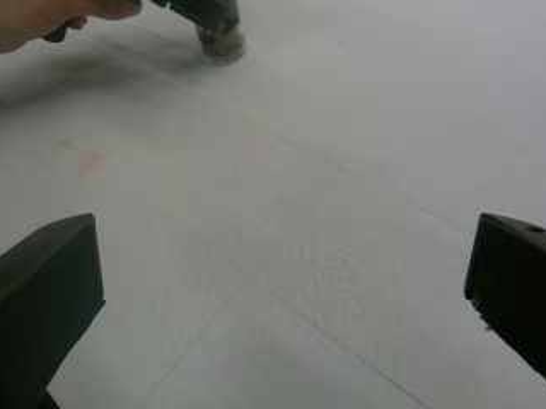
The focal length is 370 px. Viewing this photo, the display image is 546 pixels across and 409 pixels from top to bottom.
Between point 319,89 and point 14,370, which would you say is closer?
point 14,370

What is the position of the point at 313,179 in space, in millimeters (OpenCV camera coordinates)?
(25, -16, 239)

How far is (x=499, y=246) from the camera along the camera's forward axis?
0.279 ft

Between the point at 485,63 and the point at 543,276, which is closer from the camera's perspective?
the point at 543,276

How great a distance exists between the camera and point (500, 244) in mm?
85

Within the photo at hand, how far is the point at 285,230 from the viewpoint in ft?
0.722

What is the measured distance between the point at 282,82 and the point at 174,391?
22.7cm

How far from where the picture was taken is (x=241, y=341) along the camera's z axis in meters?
0.187

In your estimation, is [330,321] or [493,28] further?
[493,28]

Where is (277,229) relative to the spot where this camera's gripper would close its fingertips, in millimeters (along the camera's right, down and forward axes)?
(1, 8, 108)

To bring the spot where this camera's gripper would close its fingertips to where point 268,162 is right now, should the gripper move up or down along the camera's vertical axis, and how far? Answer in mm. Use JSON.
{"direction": "up", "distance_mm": 34}

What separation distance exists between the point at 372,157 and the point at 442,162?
0.042 meters

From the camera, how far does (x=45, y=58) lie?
0.344 meters

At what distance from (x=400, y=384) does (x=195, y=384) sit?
9.6 cm

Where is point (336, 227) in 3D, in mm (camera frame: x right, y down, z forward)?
(37, 13, 218)

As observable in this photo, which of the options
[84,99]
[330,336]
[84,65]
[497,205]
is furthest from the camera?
[84,65]

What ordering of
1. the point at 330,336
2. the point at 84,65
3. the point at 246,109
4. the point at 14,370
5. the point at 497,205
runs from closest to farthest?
the point at 14,370, the point at 330,336, the point at 497,205, the point at 246,109, the point at 84,65

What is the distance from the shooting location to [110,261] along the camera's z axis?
21.8cm

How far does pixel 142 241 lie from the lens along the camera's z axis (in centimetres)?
22.4

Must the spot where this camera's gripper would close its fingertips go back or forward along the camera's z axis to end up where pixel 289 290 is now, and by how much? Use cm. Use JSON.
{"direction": "forward", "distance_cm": 8.7}

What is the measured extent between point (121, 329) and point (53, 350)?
0.456 feet

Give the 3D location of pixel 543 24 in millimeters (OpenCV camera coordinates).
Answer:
(211, -141, 303)

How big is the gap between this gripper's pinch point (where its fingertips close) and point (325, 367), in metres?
0.099

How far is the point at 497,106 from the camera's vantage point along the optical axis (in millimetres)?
260

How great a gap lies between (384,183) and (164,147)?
15.4 centimetres

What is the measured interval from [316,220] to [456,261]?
0.077 meters

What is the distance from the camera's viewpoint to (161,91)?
0.990ft
